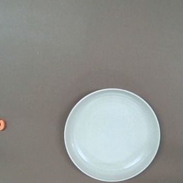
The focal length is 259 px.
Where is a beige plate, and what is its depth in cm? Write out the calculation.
Position in the image: (112, 135)
Endpoints: (64, 139), (159, 130)
Size in pixels = sqrt((159 - 64)^2 + (139 - 130)^2) = 95 px
True size ≈ 19.8 cm
Depth = focal length * true size / size in pixels = 259 * 19.8 / 95 = 54.0 cm
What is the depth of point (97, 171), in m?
0.564
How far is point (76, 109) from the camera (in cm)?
52.8
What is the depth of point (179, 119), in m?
0.548
